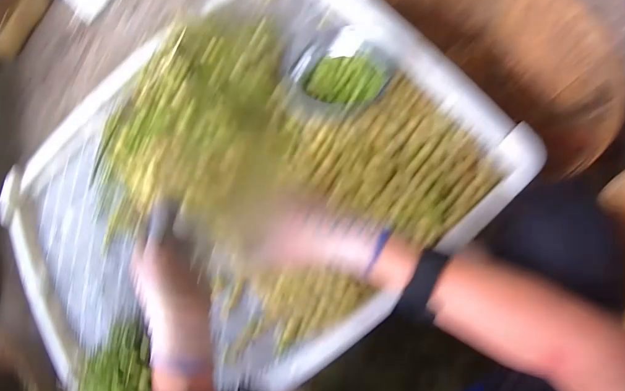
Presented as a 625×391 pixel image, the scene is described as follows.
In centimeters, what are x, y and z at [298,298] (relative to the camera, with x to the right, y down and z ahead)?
(-2.2, 13.3, 48.2)

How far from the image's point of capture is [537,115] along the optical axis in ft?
2.426

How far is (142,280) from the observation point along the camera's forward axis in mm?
315

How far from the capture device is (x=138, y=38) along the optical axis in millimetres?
1091

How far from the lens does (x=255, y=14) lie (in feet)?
1.931

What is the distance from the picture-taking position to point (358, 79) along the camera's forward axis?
1.727ft

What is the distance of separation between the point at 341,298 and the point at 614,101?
618 millimetres

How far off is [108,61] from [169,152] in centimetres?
86.6

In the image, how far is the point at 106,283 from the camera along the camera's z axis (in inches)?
21.83

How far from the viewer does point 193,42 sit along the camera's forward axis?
56.3 cm

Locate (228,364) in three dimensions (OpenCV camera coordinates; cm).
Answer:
(-12.6, 23.5, 48.6)

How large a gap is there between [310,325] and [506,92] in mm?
713

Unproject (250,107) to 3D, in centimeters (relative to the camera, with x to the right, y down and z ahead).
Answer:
(-9.3, -12.4, 54.1)

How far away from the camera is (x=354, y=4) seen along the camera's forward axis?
55.1cm

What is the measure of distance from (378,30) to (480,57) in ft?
1.538

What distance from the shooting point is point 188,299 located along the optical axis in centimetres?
31.5

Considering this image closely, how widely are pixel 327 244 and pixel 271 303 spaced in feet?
0.690
